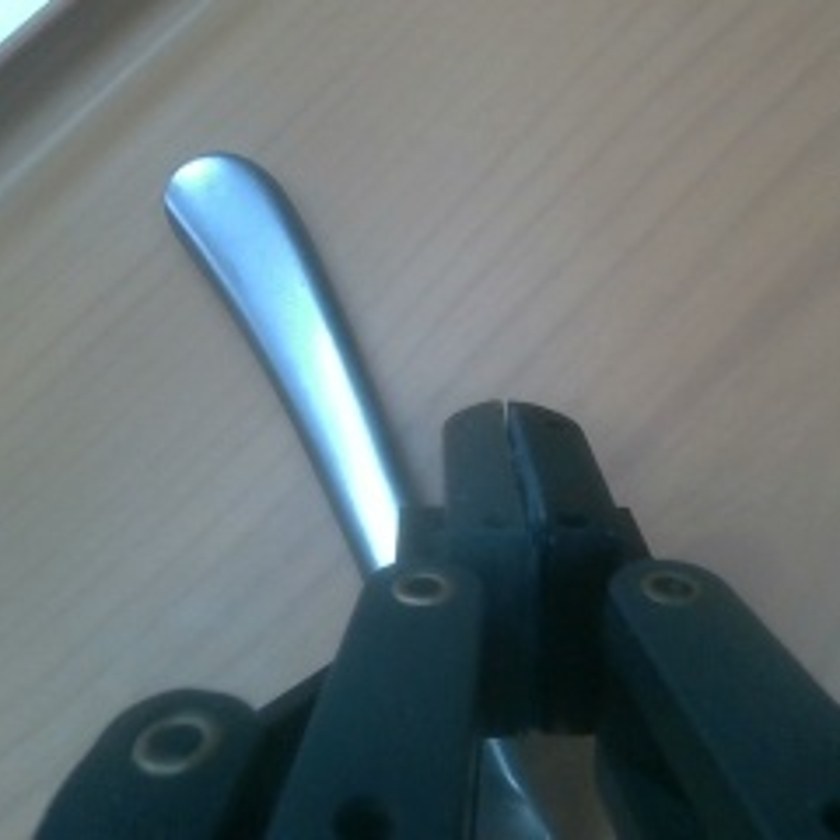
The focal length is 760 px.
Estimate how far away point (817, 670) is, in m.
0.108
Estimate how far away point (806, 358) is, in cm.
12.0
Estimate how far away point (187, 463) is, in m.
0.117
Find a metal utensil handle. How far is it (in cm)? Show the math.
Location: (267, 278)
Edge pixels: (270, 374), (347, 331)
Apparent size = √((347 - 270)² + (374 - 331)²) = 88 px
Actual size ≈ 1.4 cm
Distance = focal length × actual size / apparent size = 760 × 1.4 / 88 = 12.1 cm
